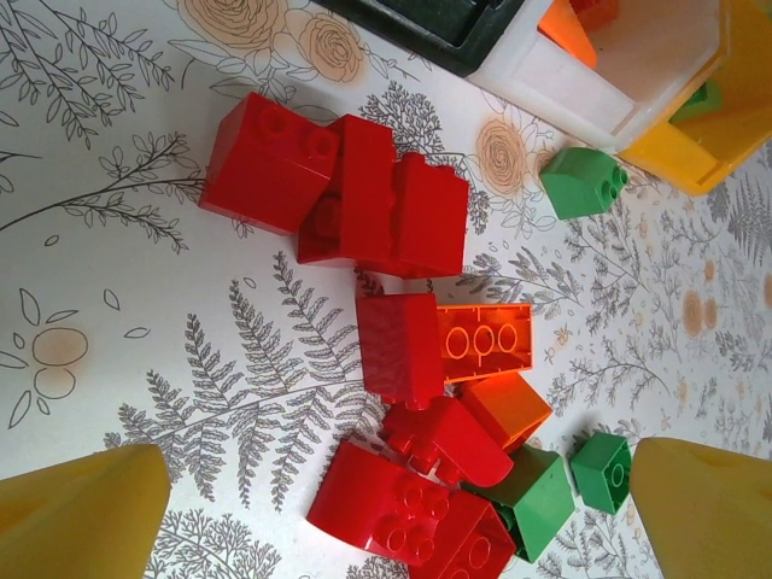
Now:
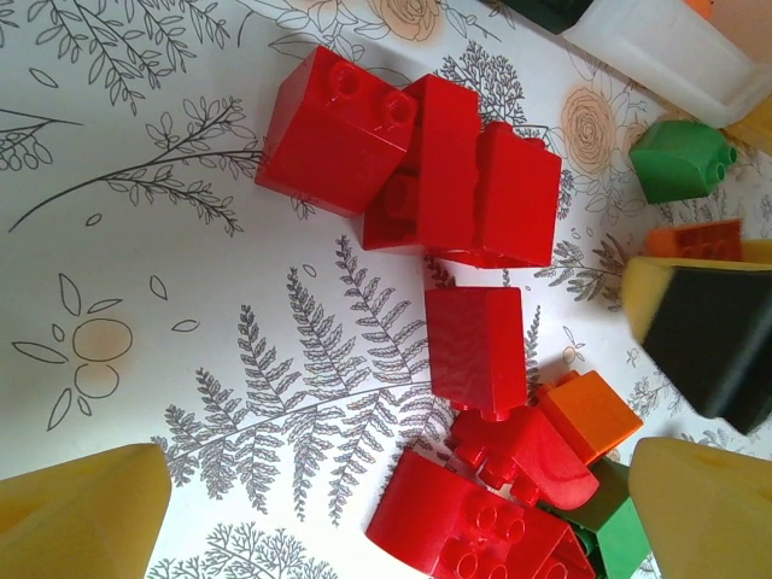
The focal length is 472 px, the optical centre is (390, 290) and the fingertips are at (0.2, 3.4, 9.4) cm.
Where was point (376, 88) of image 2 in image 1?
[302, 127]
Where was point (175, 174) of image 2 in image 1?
[126, 200]
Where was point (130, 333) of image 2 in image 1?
[86, 340]
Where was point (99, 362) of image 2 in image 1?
[57, 366]
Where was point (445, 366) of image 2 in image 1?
[376, 365]
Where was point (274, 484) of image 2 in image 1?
[220, 474]
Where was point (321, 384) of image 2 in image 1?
[262, 383]
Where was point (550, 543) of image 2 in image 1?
[473, 519]
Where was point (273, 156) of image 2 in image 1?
[214, 183]
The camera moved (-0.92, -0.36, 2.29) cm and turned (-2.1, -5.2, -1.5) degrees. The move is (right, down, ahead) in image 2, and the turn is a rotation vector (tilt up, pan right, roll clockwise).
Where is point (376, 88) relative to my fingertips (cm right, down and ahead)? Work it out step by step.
Match in image 1: (302, 127)
Lens distortion: small
With the camera's turn undone = (302, 127) rotated by (2.1, 5.2, 1.5) degrees = (349, 108)
Parallax in x = 349 - 376 = -27 px
Pixels from centre = 349 - 390 = -41 px
Depth = (focal length * move right - pixels from centre * move ahead) / parallax = (472 * (-0.92) - (-41) * 2.29) / (-27) = (-434.24 - (-93.89)) / (-27) = -340.35 / (-27) = 12.6 cm
Right of the camera = (x - centre x) * depth / focal length = (376 - 390) * 12.6 / 472 = -0.4 cm
Down from the camera = (y - centre y) * depth / focal length = (88 - 290) * 12.6 / 472 = -5.4 cm
From the fingertips = (right, down, depth) - fingertips = (-0.4, -5.4, 12.6) - (0.2, 3.4, 9.4) = (-0.6, -8.8, 3.2) cm
Between the fingers? no
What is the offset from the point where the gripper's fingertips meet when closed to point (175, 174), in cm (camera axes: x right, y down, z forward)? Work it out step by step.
Match in image 1: (126, 200)
Lens distortion: small
With the camera's turn undone = (126, 200) rotated by (2.1, 5.2, 1.5) degrees = (180, 180)
Parallax in y = 180 - 174 = 6 px, too small to triangulate
Estimated depth ≈ 12.5 cm
Right of the camera = (x - centre x) * depth / focal length = (175 - 390) * 12.5 / 472 = -5.7 cm
Down from the camera = (y - centre y) * depth / focal length = (174 - 290) * 12.5 / 472 = -3.1 cm
From the fingertips = (right, down, depth) - fingertips = (-5.7, -3.1, 12.5) - (0.2, 3.4, 9.4) = (-5.9, -6.5, 3.1) cm
Between the fingers? no
